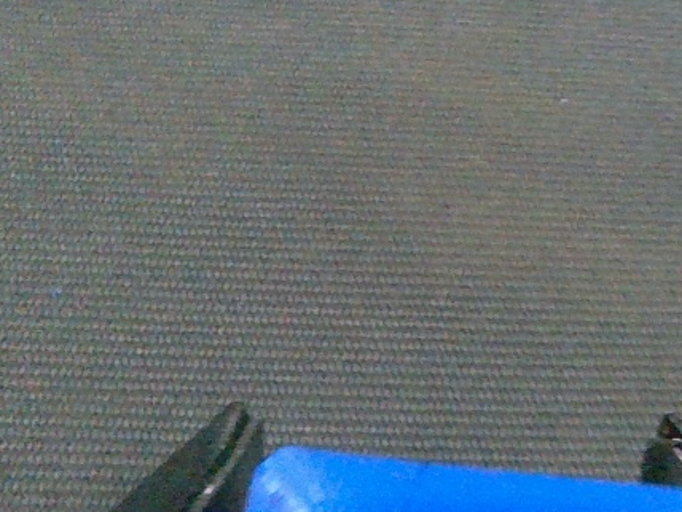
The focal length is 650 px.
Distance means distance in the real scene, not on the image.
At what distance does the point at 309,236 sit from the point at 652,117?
0.091 meters

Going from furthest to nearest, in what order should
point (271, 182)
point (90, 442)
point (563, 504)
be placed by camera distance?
1. point (271, 182)
2. point (90, 442)
3. point (563, 504)

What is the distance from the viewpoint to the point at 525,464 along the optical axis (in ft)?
0.401

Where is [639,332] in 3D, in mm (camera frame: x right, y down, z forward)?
(64, 17, 133)

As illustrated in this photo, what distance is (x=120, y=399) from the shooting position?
0.433 ft

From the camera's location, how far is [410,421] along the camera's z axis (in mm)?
127

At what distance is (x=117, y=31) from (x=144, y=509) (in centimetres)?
13.4

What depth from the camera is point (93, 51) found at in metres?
0.170

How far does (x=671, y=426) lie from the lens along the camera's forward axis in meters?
0.083

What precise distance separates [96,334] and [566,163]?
112 mm

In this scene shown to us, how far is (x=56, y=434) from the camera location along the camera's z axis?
0.426 ft

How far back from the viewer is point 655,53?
0.164 meters

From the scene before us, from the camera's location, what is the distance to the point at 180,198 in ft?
0.501

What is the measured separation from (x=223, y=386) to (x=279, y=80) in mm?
78

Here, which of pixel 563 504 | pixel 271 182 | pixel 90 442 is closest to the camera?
pixel 563 504

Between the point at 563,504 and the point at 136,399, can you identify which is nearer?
the point at 563,504

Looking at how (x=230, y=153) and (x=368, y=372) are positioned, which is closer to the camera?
(x=368, y=372)

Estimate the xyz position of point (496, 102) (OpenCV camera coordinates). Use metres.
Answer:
(0.039, -0.038, 0.159)

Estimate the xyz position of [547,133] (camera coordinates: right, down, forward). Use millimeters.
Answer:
(51, -30, 155)

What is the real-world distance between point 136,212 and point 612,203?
110 millimetres

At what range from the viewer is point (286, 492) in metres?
0.065

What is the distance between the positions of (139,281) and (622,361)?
4.13 inches
